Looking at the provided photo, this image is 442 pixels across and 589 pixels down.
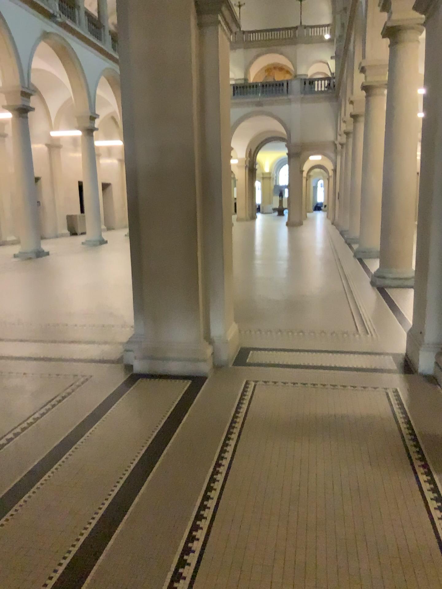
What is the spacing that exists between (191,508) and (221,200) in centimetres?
281

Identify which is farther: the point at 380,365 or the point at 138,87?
the point at 380,365

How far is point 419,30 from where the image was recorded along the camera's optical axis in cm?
445

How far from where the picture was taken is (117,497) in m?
2.56

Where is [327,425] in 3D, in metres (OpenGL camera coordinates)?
(0.72, -0.92, -3.30)

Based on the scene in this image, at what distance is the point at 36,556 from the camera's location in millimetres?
2121

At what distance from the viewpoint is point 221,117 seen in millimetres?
4469

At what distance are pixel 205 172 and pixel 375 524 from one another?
3013 millimetres

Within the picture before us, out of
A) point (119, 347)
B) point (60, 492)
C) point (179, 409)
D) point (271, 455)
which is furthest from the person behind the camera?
point (119, 347)

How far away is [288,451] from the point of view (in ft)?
9.80

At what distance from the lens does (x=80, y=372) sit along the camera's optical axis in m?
4.40

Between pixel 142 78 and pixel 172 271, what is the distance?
1625 mm

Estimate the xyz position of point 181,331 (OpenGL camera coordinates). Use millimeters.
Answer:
(-341, -387, -4395)

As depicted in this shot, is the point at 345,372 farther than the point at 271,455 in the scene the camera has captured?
Yes

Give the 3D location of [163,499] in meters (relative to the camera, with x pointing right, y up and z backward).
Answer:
(-0.29, -1.09, -2.54)

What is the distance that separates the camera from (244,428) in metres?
3.31

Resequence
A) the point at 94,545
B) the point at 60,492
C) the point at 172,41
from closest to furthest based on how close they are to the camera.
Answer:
the point at 94,545 < the point at 60,492 < the point at 172,41

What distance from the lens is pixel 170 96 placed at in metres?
4.09

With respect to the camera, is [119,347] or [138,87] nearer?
[138,87]

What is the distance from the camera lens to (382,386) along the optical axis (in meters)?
3.97

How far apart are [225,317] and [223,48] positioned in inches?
96.1

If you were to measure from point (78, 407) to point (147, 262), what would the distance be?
1364mm

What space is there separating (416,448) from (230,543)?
1369 millimetres
